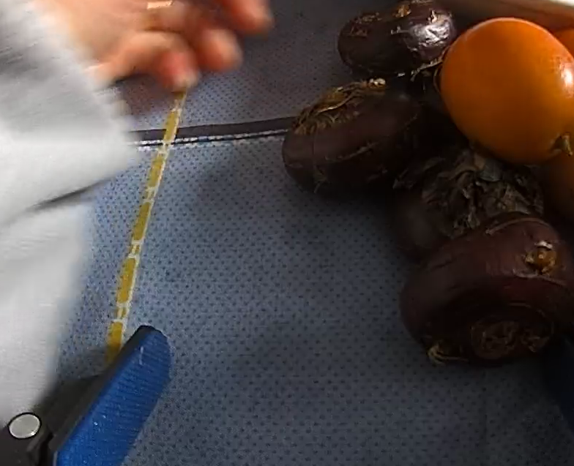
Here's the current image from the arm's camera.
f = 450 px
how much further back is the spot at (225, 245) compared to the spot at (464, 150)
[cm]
around 3.1 centimeters
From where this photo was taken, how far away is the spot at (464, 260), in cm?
around 8.6 centimeters
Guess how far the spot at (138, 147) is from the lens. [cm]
around 15.8 centimeters
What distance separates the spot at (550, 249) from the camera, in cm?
around 8.0 centimeters
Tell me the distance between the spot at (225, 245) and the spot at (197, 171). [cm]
around 3.1 centimeters
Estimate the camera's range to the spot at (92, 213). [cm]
around 14.6 centimeters
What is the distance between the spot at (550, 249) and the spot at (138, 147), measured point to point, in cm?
around 13.8 centimeters
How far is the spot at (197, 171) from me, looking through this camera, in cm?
around 14.9 centimeters
